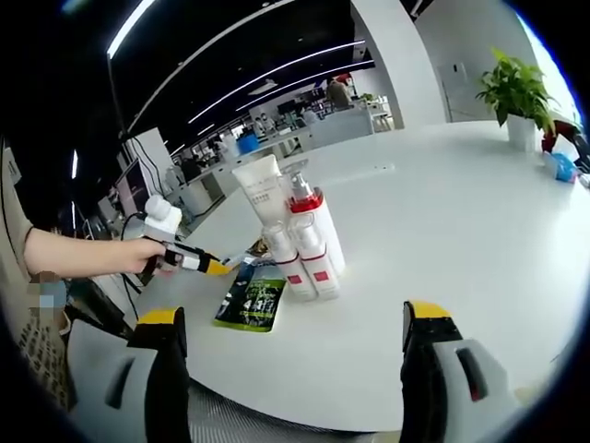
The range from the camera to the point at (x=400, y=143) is 666 mm.
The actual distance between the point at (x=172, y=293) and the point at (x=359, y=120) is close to 1272 mm.
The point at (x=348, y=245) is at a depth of 315 mm.
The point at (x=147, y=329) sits 62 mm from the camera.
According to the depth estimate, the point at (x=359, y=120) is 1062 mm from the camera.
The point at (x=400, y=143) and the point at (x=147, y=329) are 872 mm apart.
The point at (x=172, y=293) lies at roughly 385 mm from the camera.
